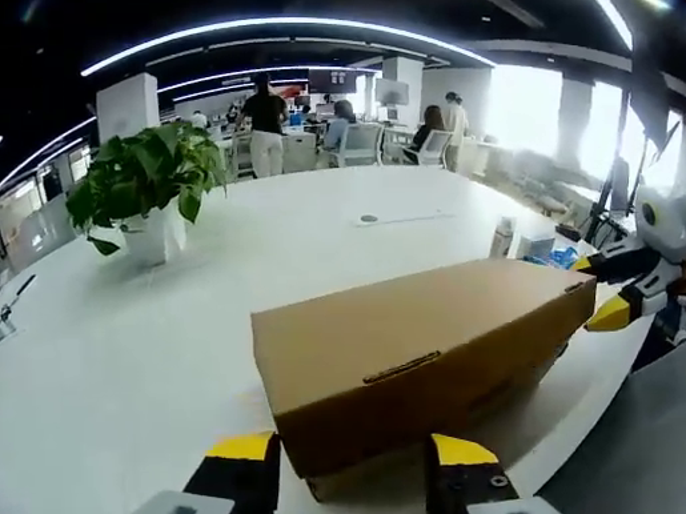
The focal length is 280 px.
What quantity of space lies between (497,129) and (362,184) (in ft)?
15.001

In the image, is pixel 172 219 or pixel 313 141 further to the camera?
pixel 313 141

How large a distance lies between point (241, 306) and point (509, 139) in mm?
5113

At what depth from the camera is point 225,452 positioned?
0.246 ft

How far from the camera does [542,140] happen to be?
134.84 inches

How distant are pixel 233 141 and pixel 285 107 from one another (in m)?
0.631

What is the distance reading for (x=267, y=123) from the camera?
7.969 feet

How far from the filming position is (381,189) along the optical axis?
89.2cm

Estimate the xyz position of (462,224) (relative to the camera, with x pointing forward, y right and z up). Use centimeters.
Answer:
(67.2, 30.3, 9.2)

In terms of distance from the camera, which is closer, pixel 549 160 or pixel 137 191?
pixel 137 191

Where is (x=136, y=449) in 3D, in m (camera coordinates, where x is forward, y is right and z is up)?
(0.184, -0.227, -0.188)

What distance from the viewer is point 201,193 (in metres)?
0.503

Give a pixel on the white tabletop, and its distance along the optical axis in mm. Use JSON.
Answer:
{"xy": [116, 360], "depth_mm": 288}

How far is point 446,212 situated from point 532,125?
14.746 ft

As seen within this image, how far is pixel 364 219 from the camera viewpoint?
0.667 meters

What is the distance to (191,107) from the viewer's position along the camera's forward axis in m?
5.052

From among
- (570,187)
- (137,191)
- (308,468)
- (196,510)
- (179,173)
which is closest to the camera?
(196,510)

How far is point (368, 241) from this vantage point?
1.856 ft
